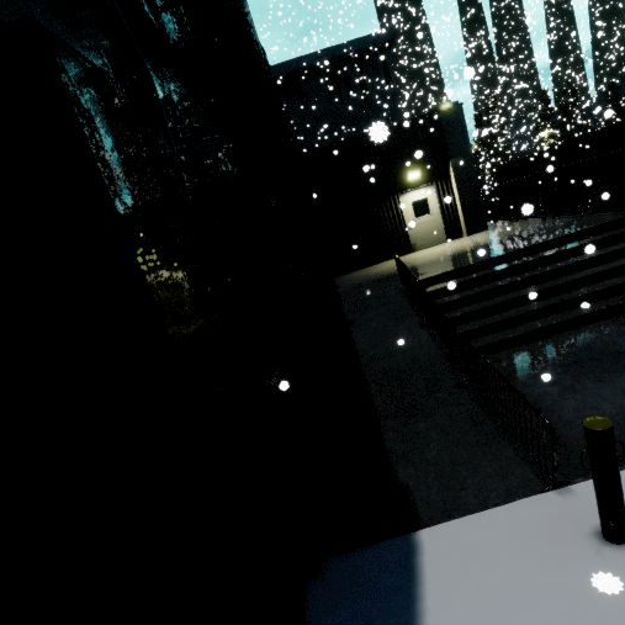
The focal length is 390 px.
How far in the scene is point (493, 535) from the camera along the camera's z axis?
373 centimetres

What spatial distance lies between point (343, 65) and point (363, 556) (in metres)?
33.5

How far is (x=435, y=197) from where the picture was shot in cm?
1614

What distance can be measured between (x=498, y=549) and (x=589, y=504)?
1049 mm

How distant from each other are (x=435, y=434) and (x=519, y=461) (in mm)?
1132

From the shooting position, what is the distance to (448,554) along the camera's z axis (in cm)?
372

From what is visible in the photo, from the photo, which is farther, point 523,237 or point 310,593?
point 523,237

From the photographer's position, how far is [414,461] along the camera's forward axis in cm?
508

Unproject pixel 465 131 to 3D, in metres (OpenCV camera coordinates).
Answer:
(6.15, -7.17, 15.39)

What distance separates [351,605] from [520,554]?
5.38 feet

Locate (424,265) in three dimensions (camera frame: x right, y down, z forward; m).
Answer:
(3.62, -1.48, 12.24)

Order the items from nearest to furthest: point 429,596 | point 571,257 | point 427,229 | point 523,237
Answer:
point 429,596 → point 571,257 → point 523,237 → point 427,229

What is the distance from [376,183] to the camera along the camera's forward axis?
1606cm

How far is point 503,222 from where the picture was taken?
55.9ft

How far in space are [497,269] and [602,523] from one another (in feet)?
24.4

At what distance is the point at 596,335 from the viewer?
23.6 ft

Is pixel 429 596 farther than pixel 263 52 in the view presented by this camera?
No

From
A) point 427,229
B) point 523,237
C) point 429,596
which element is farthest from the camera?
point 427,229

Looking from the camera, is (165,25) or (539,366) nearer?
(539,366)

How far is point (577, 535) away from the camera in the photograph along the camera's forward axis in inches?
134

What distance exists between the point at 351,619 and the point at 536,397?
168 inches

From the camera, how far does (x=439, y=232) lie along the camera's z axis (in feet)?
53.8

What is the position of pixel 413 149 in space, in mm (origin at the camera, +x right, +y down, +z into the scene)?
(4172, -6538, 15778)
